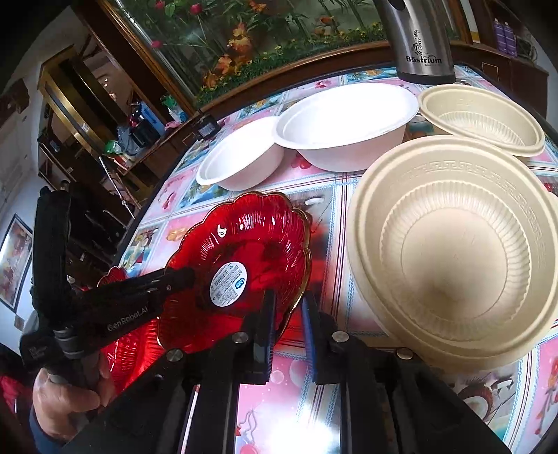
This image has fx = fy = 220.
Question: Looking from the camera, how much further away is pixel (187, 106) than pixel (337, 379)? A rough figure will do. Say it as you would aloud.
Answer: One hundred nine centimetres.

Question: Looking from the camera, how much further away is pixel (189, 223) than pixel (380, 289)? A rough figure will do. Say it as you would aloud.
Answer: Nineteen centimetres.

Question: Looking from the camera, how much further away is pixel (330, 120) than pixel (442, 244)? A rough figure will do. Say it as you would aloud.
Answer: Eleven centimetres.

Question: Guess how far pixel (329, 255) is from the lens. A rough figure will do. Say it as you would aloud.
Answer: Sixteen centimetres.

